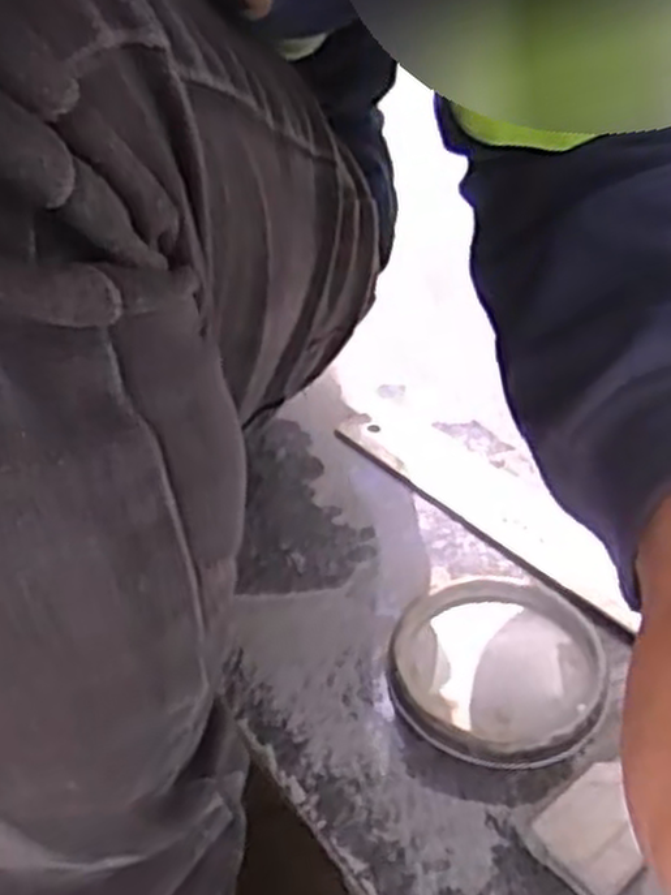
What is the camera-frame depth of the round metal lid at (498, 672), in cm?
42.3
